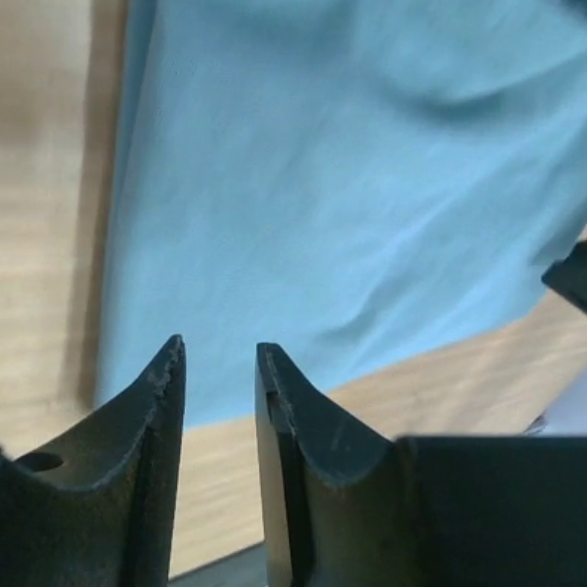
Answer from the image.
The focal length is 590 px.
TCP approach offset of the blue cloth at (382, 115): 7.3 centimeters
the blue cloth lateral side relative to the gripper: Right
